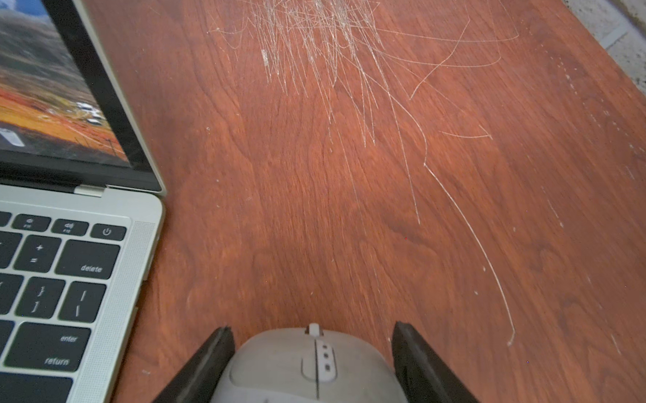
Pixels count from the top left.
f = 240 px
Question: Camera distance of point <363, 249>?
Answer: 15 cm.

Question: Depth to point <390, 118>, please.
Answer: 19 cm.

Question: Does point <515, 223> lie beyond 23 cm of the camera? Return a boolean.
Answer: False

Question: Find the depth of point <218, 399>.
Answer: 6 cm.

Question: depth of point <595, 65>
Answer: 26 cm.

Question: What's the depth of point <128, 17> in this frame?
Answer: 18 cm.

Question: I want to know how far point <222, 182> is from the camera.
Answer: 15 cm.

